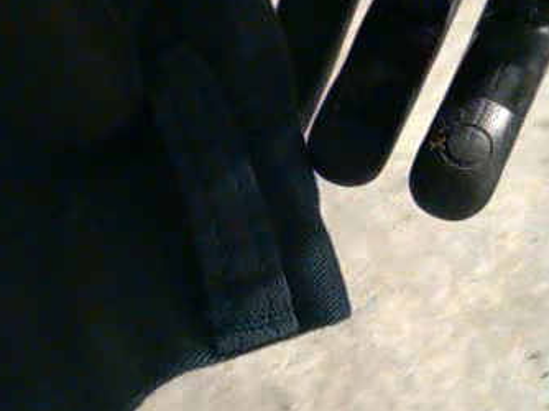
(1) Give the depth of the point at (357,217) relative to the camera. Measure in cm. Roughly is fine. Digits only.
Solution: 83
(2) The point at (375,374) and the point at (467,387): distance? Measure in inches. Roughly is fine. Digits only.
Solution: 4
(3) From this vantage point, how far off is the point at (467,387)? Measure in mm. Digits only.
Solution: 787
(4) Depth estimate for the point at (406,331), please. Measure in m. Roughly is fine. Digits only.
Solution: 0.80
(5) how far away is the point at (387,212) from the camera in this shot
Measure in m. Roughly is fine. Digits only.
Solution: 0.83
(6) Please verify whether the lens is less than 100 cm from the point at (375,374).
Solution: Yes
